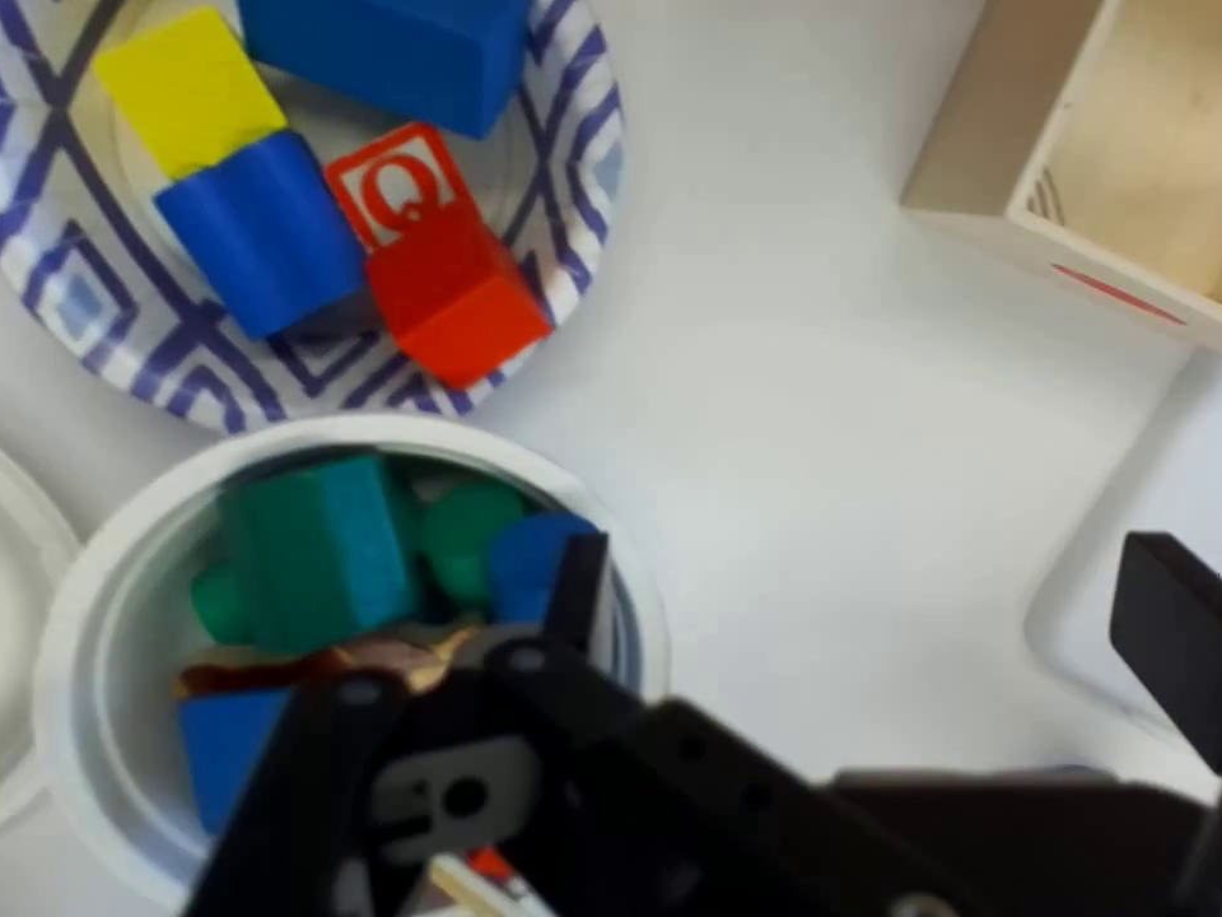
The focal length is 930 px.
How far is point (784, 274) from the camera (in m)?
0.297
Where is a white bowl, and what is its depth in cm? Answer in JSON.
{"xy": [120, 638], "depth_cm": 23.1}
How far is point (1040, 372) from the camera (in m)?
0.332
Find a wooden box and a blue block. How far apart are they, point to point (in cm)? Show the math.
Wooden box: pixel (1189, 148), depth: about 31.6 cm
Blue block: pixel (250, 212), depth: about 22.1 cm
Difference in the image plane: about 27.8 cm
Depth difference = 31.6 - 22.1 = 9.5 cm
Total distance = sqrt(difference in the image plane^2 + depth difference^2) = sqrt(27.8^2 + 9.5^2) = 29.4 cm
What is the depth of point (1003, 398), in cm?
33.1
